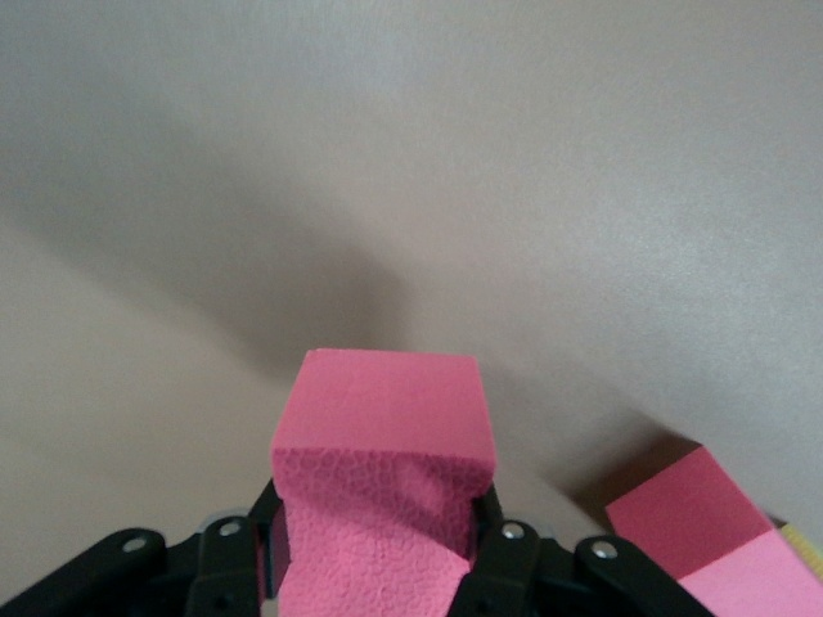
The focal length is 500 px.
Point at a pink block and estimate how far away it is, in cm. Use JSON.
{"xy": [383, 444], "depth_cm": 12.4}
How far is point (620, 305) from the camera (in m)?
0.229
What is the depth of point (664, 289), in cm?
22.5
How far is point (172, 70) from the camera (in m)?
0.212
